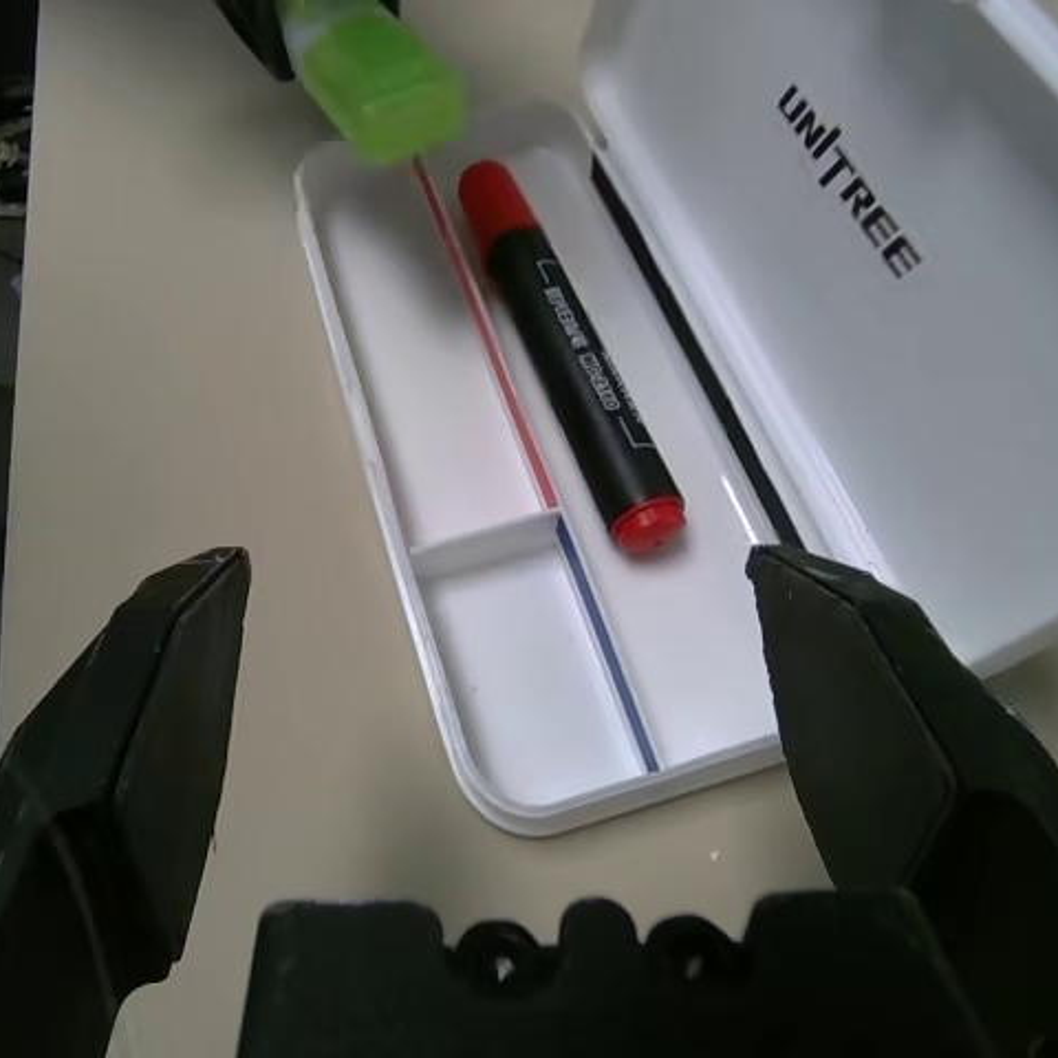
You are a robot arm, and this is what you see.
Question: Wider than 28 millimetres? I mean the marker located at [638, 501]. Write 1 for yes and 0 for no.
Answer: 0

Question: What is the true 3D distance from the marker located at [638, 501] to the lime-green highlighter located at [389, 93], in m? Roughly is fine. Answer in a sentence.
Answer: distance from the marker located at [638, 501] to the lime-green highlighter located at [389, 93] is roughly 0.11 metres

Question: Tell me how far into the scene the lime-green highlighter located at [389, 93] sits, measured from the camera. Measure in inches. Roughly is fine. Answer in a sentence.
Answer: The depth of the lime-green highlighter located at [389, 93] is 8 inches.

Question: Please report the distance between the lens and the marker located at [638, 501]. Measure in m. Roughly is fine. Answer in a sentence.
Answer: From the viewpoint of this photo, the marker located at [638, 501] is 0.19 metres away.

